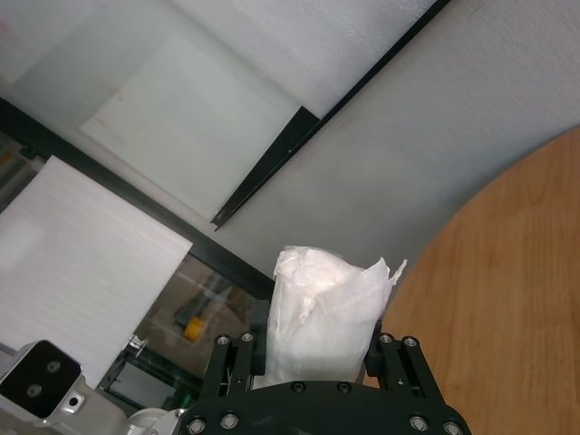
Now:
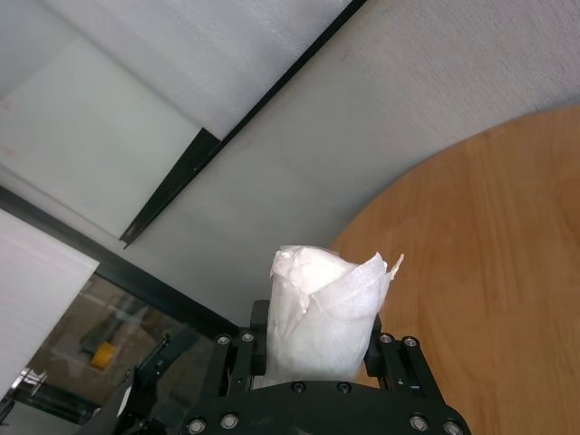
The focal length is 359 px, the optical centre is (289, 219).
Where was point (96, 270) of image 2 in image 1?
[190, 250]
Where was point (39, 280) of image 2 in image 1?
[143, 257]
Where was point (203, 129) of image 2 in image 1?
[302, 107]
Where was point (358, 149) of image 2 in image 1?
[478, 123]
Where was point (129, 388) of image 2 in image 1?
hidden
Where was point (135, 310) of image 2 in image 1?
[221, 289]
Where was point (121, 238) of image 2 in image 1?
[213, 221]
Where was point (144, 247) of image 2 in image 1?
[233, 230]
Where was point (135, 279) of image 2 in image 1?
[224, 260]
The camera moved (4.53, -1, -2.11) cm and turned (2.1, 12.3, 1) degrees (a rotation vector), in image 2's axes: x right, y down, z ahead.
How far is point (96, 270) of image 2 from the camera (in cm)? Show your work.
Same point in image 1: (190, 250)
Lens distortion: small
With the camera's turn undone = (190, 250) rotated by (-2.1, -12.3, -1) degrees = (101, 269)
Parallax in x = 101 - 96 = 5 px, too small to triangulate
Estimated depth ≈ 211.1 cm
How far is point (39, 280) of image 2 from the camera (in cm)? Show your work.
Same point in image 1: (143, 257)
Lens distortion: small
With the camera's turn undone = (143, 257) rotated by (-2.1, -12.3, -1) degrees = (43, 280)
Parallax in x = 43 - 39 = 4 px, too small to triangulate
Estimated depth ≈ 193.3 cm
